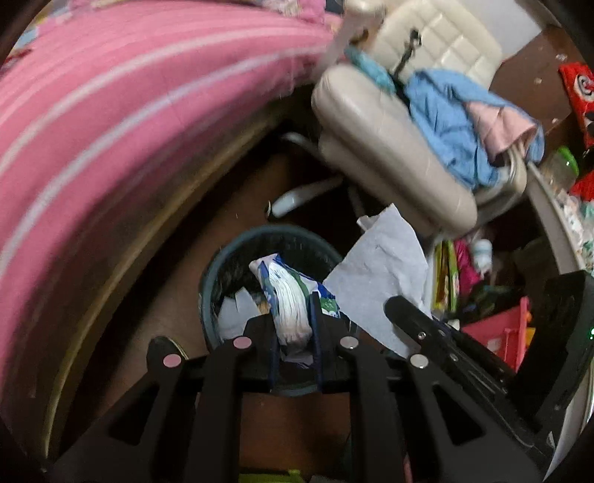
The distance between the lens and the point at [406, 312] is 5.5 inches.
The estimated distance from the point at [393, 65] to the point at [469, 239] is 25.5 inches.
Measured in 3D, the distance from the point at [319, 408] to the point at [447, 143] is 34.2 inches.
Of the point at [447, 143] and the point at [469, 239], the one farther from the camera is the point at [469, 239].
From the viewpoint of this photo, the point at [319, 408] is 22.7 inches away.
